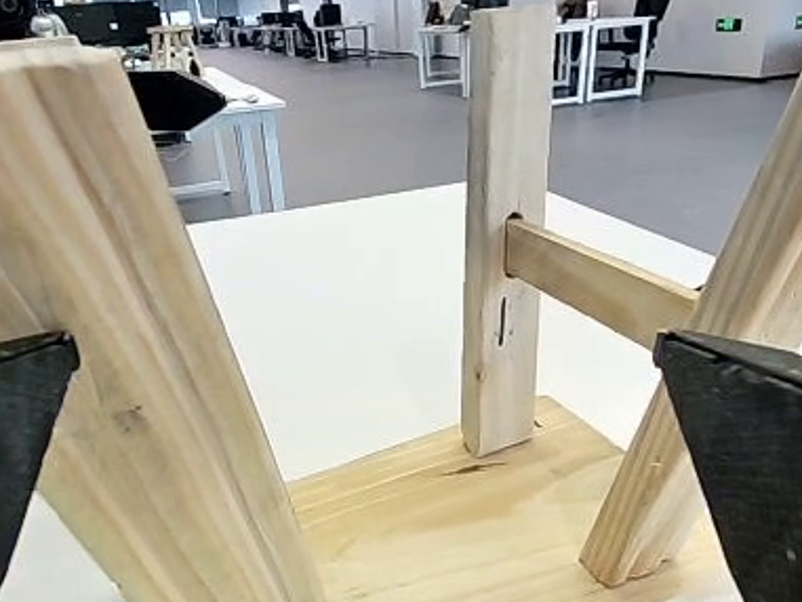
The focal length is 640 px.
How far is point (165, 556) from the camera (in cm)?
14.5
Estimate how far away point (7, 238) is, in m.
0.098
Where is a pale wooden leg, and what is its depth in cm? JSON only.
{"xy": [512, 38], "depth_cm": 23.3}
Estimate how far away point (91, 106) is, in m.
0.096
